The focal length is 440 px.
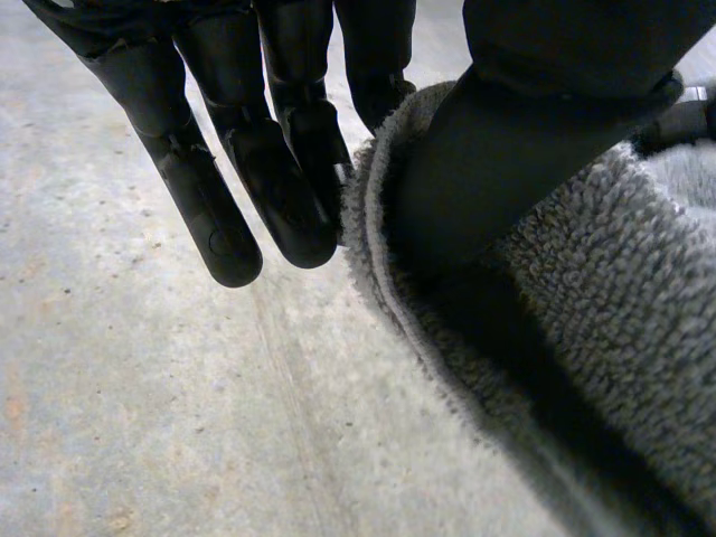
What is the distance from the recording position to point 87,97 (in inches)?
31.70

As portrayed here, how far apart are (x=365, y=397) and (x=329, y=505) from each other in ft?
0.535

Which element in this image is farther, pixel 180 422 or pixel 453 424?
pixel 453 424

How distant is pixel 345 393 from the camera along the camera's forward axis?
0.701 metres

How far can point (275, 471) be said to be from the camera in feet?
2.058

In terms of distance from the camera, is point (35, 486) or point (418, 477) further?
point (418, 477)

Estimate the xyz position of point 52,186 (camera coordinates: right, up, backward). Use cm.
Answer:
(-50.4, 14.1, -71.4)

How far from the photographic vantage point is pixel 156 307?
676 mm

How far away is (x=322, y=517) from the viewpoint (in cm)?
61.9

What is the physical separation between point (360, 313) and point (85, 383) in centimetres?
42.4

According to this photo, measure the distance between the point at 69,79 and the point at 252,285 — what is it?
1.750 ft

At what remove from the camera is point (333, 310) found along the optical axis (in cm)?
75.4

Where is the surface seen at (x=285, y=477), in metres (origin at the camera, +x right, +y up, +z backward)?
(-0.105, -0.295, -0.628)

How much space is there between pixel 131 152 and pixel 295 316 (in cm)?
41.8

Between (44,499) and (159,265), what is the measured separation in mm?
343

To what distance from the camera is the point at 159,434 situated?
60.7 centimetres

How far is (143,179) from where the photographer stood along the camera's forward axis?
761mm

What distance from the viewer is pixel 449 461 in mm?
700

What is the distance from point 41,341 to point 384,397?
1.675 ft

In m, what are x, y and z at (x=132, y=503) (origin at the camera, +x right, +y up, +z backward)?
(-0.295, -0.302, -0.567)
